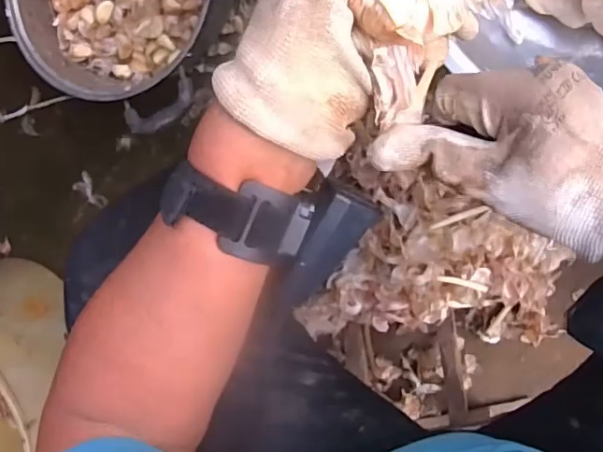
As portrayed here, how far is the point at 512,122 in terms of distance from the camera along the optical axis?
233 millimetres

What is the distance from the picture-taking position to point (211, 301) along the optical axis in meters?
0.269

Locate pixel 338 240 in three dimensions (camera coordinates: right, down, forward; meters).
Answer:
(0.019, 0.008, 0.302)

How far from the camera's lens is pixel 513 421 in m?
0.436

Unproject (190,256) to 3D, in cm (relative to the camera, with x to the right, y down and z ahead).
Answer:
(-5.1, 1.5, 26.1)

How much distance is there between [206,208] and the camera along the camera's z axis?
255 mm

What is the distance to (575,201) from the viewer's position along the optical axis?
22.7 cm

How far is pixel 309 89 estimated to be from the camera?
23.5 cm

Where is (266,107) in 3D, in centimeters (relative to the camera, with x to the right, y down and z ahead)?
(-1.4, -4.9, 23.5)

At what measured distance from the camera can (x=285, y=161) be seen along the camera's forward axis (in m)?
0.259

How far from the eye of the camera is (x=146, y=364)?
26.9 cm

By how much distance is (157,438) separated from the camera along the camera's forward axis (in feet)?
0.928
